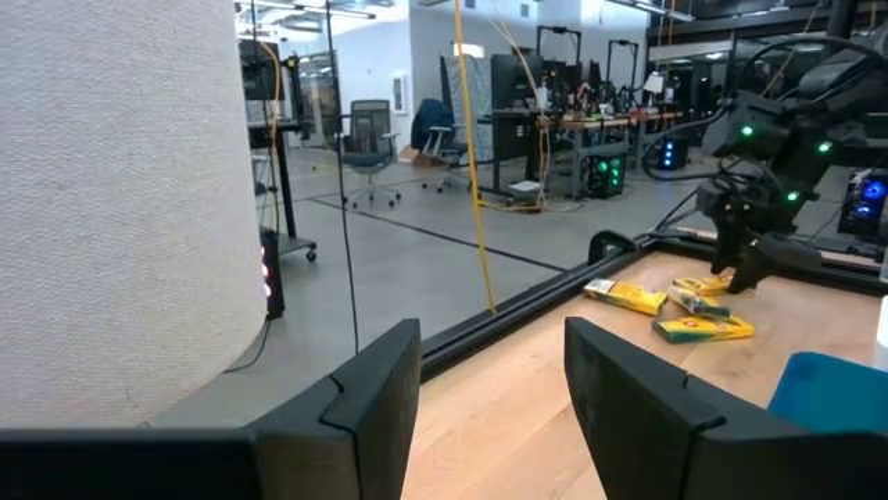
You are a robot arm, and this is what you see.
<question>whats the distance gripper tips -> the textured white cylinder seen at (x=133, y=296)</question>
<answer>10.5 centimetres</answer>
